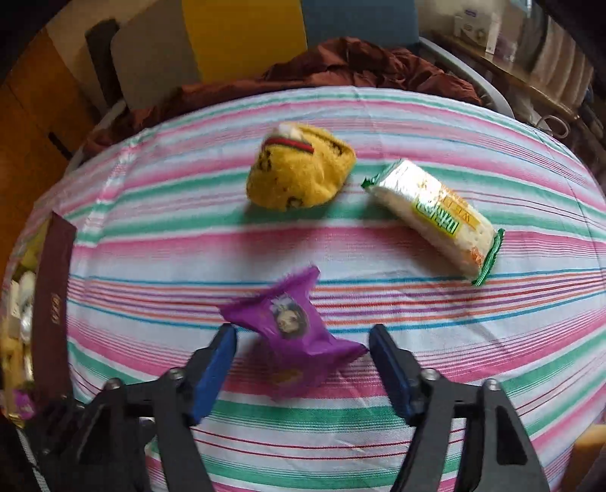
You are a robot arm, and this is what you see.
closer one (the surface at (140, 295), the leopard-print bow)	not found
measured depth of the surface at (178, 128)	23.5 cm
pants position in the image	not in view
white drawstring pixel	no white drawstring in view
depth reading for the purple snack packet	10.0 cm
